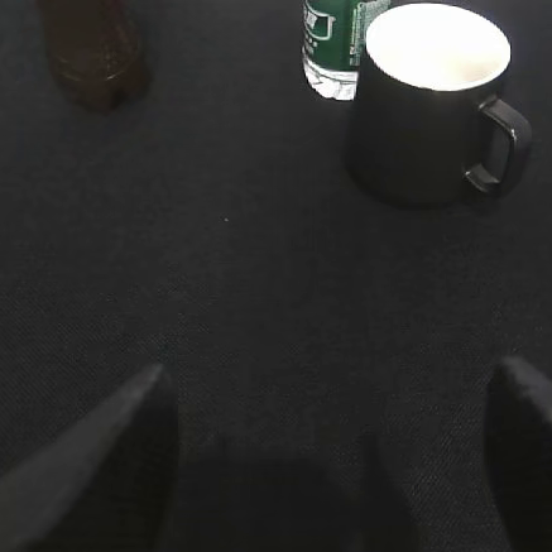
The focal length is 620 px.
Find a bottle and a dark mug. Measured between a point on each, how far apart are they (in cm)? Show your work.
Bottle: at (94, 47), depth ≈ 35.7 cm
Dark mug: at (428, 113), depth ≈ 29.9 cm
Gap in the image plane ≈ 19.1 cm
Depth gap = 35.7 - 29.9 = 5.8 cm
Total distance = √(gap in the image plane² + depth gap²) = √(19.1² + 5.8²) = 20.0 cm
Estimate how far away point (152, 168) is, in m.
0.350
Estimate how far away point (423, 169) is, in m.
0.323
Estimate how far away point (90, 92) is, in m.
0.371
